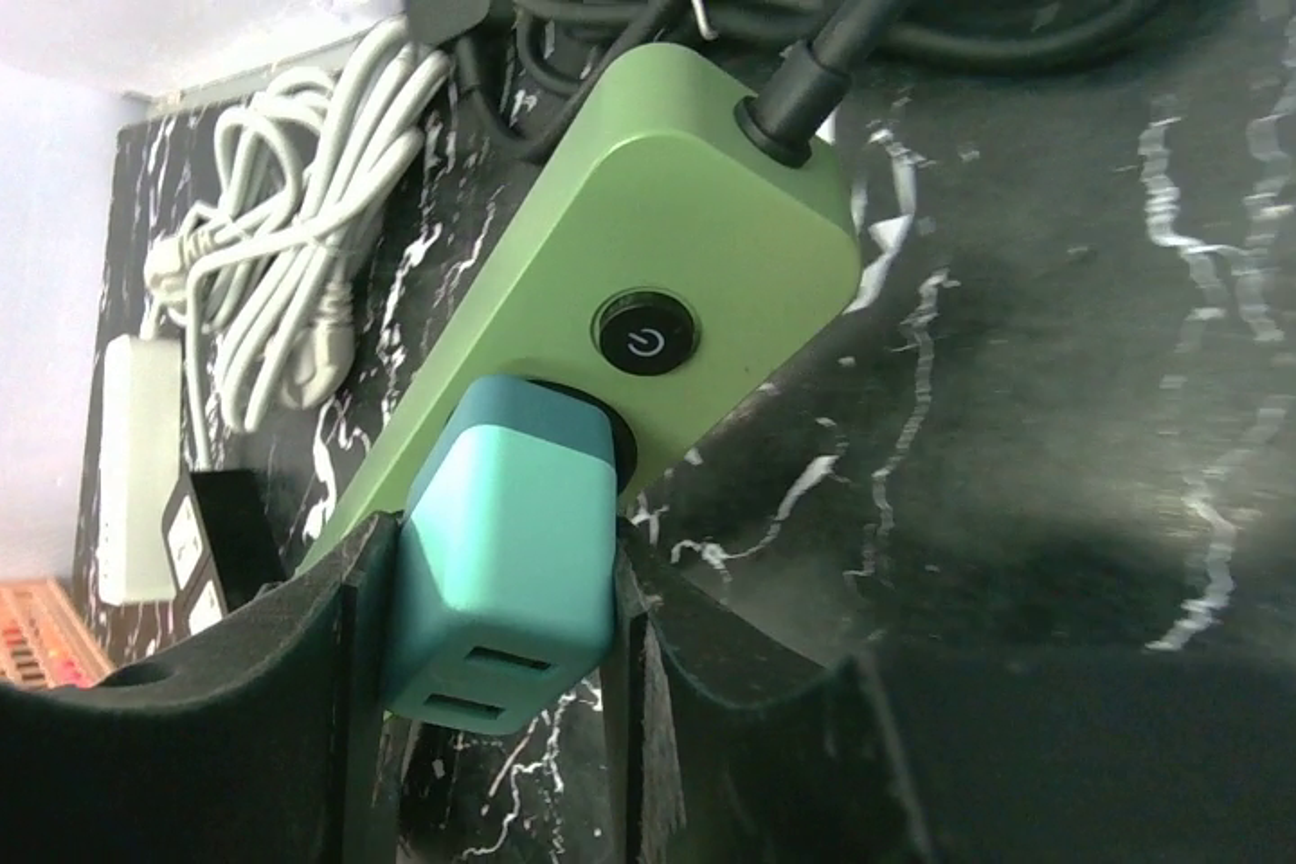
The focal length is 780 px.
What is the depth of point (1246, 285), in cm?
12.6
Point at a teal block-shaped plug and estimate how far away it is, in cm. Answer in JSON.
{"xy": [506, 549], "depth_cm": 11.1}
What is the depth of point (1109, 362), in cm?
13.8
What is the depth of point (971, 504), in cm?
15.4
